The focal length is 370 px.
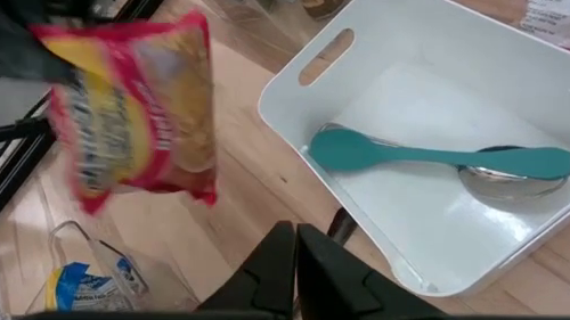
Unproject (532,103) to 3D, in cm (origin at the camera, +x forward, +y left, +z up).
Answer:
(24.5, -15.7, 3.6)

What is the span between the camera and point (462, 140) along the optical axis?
28.1 cm

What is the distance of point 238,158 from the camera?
39.0 centimetres

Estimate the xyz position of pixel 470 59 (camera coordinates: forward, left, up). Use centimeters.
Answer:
(27.0, -12.9, 7.0)

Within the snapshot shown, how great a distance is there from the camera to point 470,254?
0.248 m

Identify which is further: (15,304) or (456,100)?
(15,304)

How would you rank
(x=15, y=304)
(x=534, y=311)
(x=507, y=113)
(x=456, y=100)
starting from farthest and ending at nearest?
(x=15, y=304) → (x=456, y=100) → (x=507, y=113) → (x=534, y=311)

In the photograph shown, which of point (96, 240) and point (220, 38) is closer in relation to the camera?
point (96, 240)

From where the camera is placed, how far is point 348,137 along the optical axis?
0.315 m

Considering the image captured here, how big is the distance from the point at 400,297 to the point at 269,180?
29.6 centimetres

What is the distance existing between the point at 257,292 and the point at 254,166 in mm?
313

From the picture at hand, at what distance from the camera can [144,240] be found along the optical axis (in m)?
0.409

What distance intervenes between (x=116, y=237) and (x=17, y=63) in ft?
0.902

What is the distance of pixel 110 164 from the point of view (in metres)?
0.241

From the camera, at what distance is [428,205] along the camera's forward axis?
27.4cm

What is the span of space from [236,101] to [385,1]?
7.95 inches

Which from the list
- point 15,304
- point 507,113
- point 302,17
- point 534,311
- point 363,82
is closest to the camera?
point 534,311

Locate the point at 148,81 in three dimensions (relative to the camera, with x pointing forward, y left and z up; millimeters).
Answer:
(226, 85, 49)

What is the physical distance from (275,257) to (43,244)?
567mm

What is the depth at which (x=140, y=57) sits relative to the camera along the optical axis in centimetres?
22.0

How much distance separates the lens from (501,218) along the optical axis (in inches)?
9.74

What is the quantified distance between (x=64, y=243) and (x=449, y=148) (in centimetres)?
48.9

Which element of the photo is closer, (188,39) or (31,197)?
(188,39)
